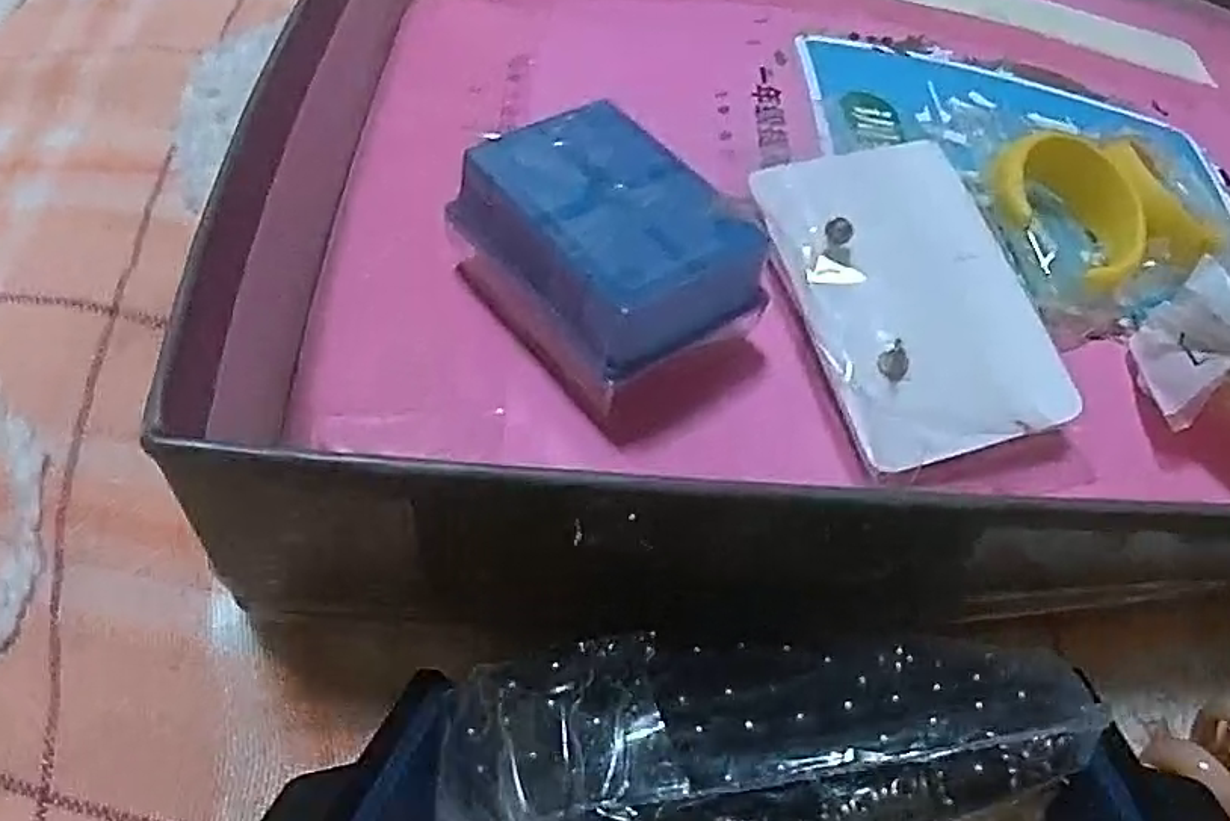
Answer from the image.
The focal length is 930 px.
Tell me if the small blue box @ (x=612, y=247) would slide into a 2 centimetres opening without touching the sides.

nope

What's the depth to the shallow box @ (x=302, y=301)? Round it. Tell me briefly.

13 centimetres from the camera.

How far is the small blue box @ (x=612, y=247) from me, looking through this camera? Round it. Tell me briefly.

The depth is 13 centimetres.

